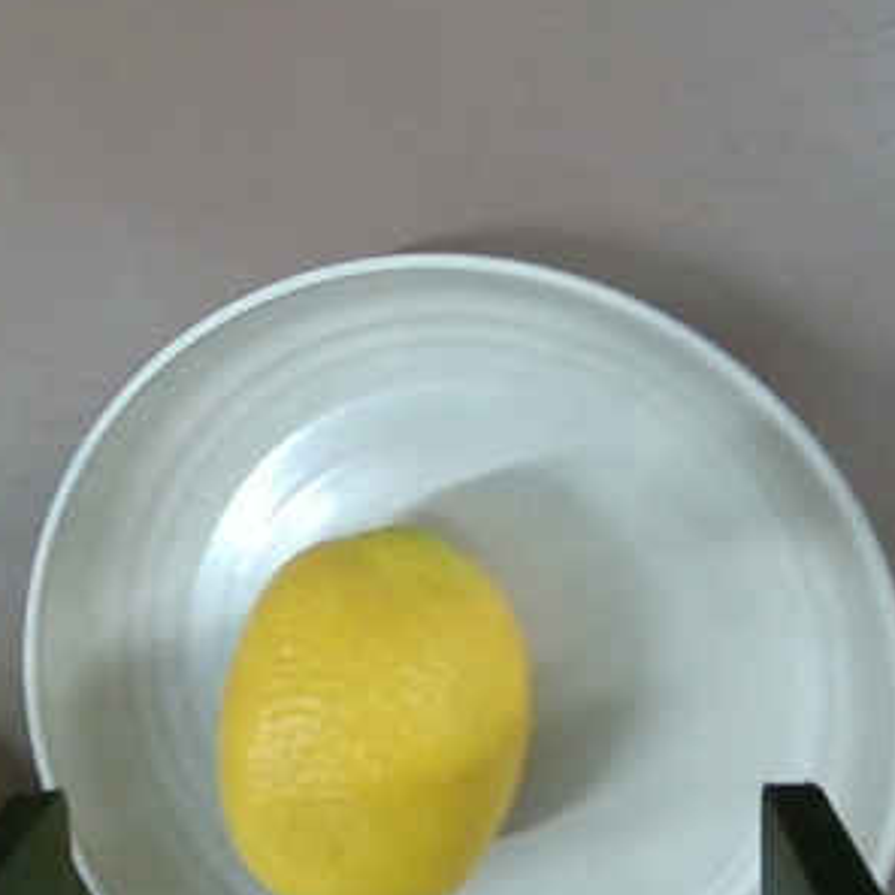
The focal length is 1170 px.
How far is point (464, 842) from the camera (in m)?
0.227
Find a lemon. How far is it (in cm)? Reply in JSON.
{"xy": [379, 675], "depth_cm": 21.7}
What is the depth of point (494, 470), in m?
0.262
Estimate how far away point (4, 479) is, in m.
0.296
